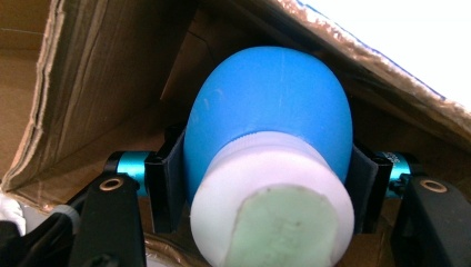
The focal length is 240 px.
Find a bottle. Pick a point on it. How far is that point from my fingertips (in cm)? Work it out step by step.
Where the fingertips would meet: pixel (257, 147), depth ≈ 11.2 cm
Bottle: pixel (283, 94), depth ≈ 7.8 cm
Ahead = object depth - fingertip depth = 7.8 - 11.2 = -3.4 cm
Right of the fingertips ≈ 0.5 cm
Down from the fingertips ≈ -1.9 cm
Total distance = sqrt(ahead^2 + right^2 + down^2) = sqrt((-3.4)^2 + 0.5^2 + (-1.9)^2) = 3.9 cm
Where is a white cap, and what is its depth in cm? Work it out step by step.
Location: (272, 209)
Edges: (194, 198), (349, 198)
Span in the image = 349 - 194 = 155 px
Actual span ≈ 3.7 cm
Depth = focal length * actual span / span in the image = 240 * 3.7 / 155 = 5.7 cm
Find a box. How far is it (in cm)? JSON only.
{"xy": [130, 52], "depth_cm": 12.1}
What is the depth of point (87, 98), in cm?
9.9
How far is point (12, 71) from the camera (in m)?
0.142
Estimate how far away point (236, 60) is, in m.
0.086
